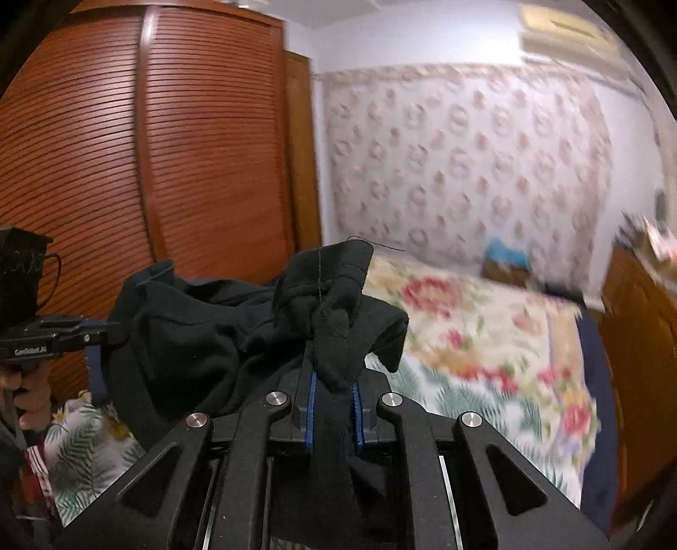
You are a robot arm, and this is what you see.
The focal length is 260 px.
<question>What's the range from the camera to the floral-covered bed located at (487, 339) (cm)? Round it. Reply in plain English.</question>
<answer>Around 78 cm.</answer>
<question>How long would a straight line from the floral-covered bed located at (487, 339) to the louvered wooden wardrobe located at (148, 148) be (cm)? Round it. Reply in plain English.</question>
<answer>Roughly 136 cm in a straight line.</answer>
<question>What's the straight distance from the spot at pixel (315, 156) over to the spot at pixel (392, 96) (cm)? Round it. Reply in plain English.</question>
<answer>About 84 cm apart.</answer>
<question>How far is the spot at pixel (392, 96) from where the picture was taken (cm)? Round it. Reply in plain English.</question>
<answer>Maybe 157 cm.</answer>
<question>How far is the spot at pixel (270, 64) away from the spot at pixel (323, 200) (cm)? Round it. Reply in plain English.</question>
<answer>Somewhere around 144 cm.</answer>
